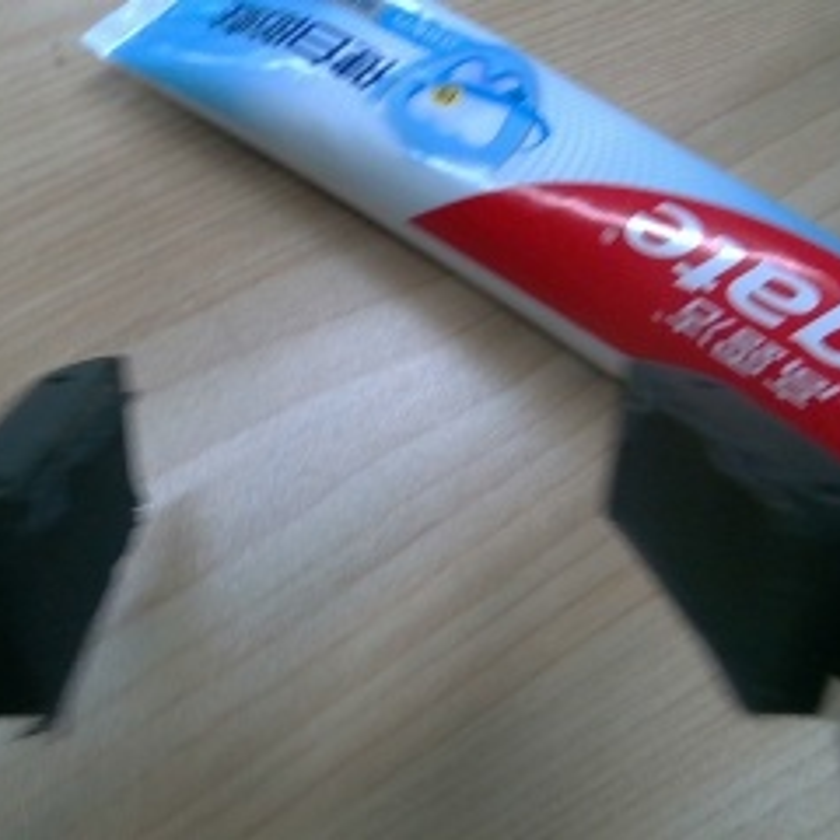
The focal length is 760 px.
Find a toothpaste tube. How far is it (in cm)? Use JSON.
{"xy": [656, 264], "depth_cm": 12.1}
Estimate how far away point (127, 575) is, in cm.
12.9
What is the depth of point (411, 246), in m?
0.153
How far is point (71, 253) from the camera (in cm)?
14.8
